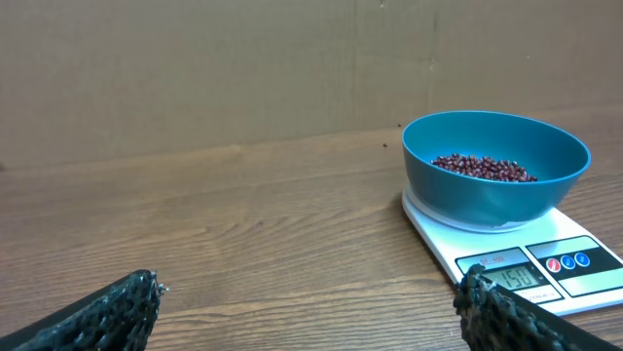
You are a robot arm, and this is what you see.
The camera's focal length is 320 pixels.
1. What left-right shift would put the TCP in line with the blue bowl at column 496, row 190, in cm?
right 15.1 cm
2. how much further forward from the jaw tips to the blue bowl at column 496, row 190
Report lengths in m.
about 0.156 m
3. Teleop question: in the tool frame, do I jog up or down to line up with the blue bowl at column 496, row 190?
down
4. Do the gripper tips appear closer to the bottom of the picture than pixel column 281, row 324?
no
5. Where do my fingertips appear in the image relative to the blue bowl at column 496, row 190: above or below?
below
